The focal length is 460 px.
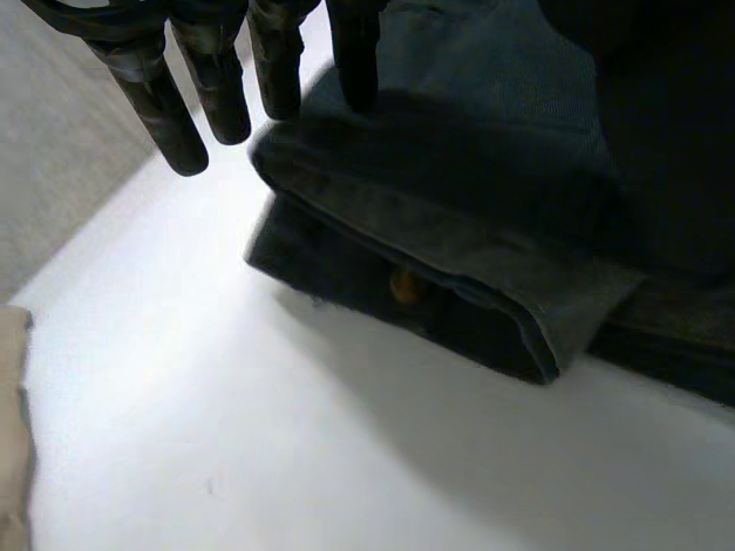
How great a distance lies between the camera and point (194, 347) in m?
0.26

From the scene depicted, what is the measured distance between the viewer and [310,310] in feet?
0.75

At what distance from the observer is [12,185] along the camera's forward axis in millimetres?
531

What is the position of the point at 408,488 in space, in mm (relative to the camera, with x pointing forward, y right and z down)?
(155, 14, 72)

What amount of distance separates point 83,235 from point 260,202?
353 mm

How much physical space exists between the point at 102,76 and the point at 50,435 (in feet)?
1.48

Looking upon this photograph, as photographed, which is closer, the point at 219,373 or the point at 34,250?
the point at 219,373

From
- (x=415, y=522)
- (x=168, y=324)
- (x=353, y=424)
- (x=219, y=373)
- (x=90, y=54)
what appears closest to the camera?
(x=415, y=522)

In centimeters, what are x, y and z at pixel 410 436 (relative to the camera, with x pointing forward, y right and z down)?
(16.6, 1.6, 5.8)

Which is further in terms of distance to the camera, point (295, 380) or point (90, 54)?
point (90, 54)

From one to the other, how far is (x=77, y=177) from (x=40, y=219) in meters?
0.07

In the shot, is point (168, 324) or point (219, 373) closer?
point (219, 373)

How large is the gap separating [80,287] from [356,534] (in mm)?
395

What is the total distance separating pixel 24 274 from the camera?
561 mm

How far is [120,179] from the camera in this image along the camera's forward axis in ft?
1.95

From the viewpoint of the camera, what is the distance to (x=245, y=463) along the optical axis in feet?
0.61

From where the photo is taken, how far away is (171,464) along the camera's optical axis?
0.21 meters

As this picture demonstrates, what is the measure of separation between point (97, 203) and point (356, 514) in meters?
0.58

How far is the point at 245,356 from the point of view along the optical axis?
229 millimetres

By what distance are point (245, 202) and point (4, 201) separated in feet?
1.25

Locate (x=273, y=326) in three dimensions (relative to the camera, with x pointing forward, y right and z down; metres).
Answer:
(0.233, -0.047, 0.026)

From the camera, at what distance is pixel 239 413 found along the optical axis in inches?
8.14

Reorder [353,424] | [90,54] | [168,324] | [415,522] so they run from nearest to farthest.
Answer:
[415,522] → [353,424] → [168,324] → [90,54]
